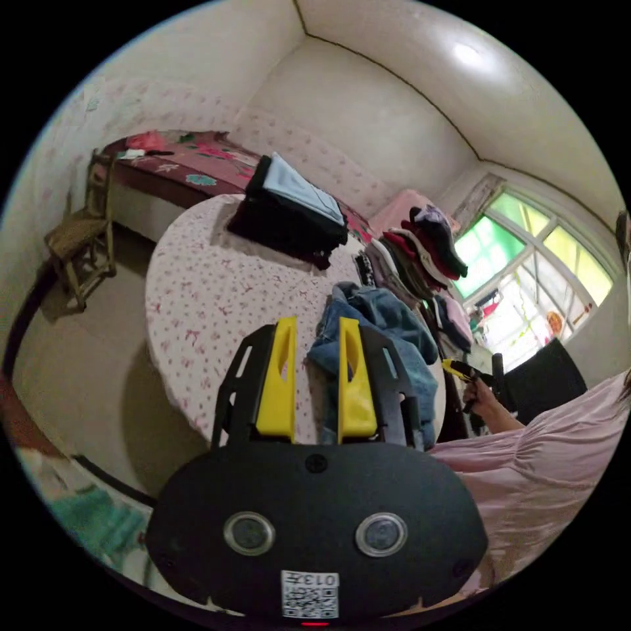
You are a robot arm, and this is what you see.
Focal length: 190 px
Ranking pixel (253, 231) and pixel (385, 264) by depth, the farther comes out as pixel (385, 264).
Taking depth into account, pixel (348, 198) and pixel (261, 213) are 247 cm apart.
Judging by eye, pixel (451, 177) is 187 cm from the camera.
Of pixel (348, 198) and pixel (261, 213), the camera is closer to pixel (261, 213).
